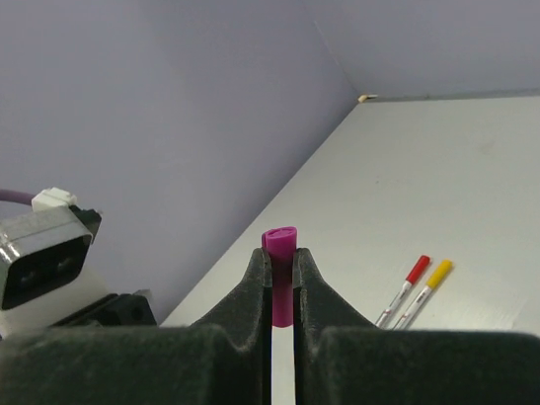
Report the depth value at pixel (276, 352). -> I'd estimate 53.2 centimeters.
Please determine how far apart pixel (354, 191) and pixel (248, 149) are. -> Looks like 25.7 centimeters.
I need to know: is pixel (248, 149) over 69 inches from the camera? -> No.
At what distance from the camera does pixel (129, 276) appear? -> Pixel (129, 276) sits about 73.5 centimeters away.
